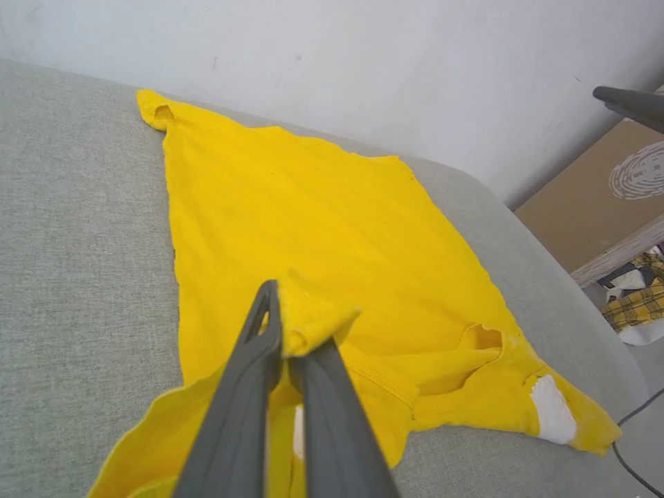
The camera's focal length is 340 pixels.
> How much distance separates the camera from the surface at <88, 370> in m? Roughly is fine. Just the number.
0.15
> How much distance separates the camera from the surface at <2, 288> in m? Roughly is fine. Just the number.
0.15
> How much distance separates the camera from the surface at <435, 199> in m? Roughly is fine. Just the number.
0.45
